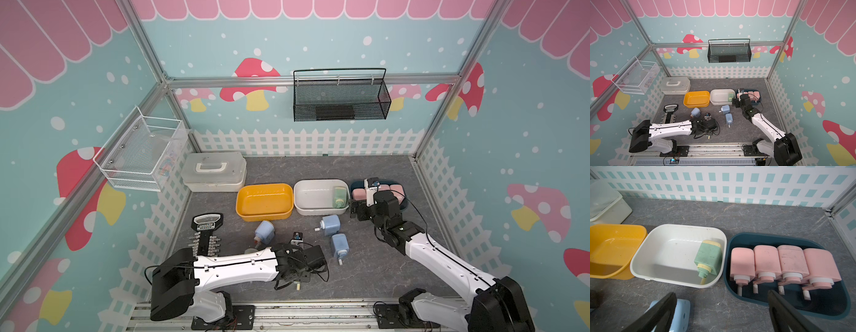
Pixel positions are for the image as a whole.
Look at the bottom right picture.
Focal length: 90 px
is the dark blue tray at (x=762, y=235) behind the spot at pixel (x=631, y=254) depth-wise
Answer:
no
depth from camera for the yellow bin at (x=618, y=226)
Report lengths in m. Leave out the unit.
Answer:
0.333
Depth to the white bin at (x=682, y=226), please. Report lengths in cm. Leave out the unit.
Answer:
30.2
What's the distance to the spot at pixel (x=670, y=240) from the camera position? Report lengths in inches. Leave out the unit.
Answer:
13.9
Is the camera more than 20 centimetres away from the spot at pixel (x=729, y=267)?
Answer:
yes
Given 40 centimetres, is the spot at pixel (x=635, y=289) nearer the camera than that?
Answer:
yes
